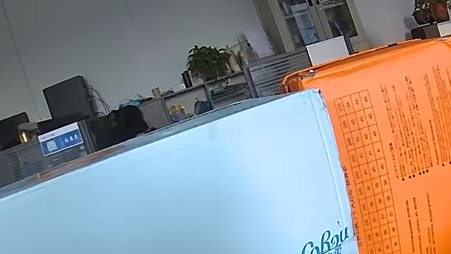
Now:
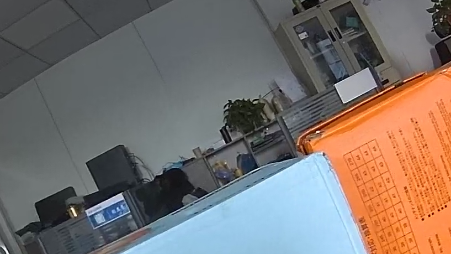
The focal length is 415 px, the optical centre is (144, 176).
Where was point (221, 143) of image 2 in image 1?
[181, 87]
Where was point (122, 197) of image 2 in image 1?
[76, 126]
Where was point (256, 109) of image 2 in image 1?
[222, 59]
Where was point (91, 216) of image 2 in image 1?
[44, 143]
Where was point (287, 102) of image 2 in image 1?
[254, 57]
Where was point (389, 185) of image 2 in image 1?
[375, 139]
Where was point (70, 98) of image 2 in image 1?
[35, 23]
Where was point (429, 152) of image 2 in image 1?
[419, 114]
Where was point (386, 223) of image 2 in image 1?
[366, 176]
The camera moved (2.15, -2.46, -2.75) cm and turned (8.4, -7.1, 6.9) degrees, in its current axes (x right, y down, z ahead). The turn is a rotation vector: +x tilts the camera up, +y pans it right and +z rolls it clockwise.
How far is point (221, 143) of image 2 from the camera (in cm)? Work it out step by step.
In image 1: (181, 87)
Lens distortion: small
Without the rotation = (181, 87) rotated by (-8.4, 7.1, -6.9) degrees = (225, 141)
Parallax in x = 225 - 221 = 4 px, too small to triangulate
Depth ≈ 374.4 cm
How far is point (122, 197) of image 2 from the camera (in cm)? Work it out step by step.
In image 1: (76, 126)
Lens distortion: small
Without the rotation = (76, 126) rotated by (-8.4, 7.1, -6.9) degrees = (126, 193)
Parallax in x = 126 - 122 = 4 px, too small to triangulate
Depth ≈ 222.0 cm
